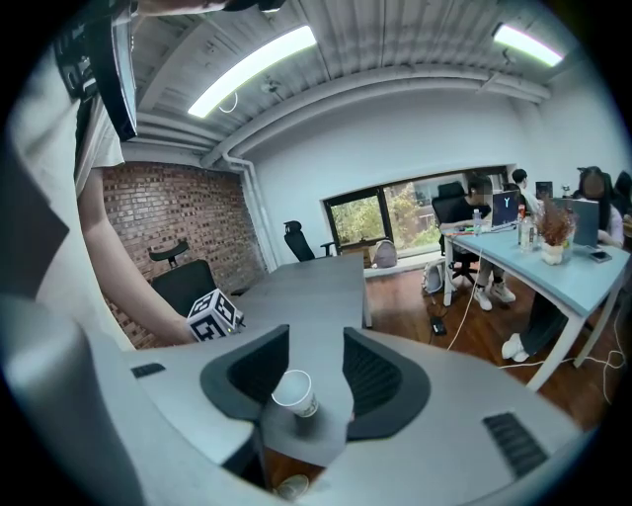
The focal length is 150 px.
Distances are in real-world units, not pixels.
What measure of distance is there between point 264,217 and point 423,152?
7.880 feet

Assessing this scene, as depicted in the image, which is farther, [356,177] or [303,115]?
[356,177]

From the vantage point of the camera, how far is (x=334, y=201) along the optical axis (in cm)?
210.8

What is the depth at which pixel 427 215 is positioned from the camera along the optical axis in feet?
6.009

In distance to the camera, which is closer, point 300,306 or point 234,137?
point 300,306

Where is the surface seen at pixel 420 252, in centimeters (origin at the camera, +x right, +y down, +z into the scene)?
(155.2, -1.4, 199.7)

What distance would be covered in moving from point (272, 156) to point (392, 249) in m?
2.233

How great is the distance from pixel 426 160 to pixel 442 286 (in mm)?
1579

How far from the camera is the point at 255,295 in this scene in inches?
32.55

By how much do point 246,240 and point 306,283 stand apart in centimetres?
184.0

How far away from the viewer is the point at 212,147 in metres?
1.581

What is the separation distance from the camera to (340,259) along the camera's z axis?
41.92 inches

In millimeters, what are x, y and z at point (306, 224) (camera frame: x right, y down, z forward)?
(-161, -427, 2197)

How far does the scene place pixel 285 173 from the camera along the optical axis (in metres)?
2.027

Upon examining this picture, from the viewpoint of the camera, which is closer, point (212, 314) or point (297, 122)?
point (212, 314)

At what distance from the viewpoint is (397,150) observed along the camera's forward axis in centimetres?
157.6

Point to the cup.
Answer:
[295, 391]

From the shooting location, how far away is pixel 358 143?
5.476ft
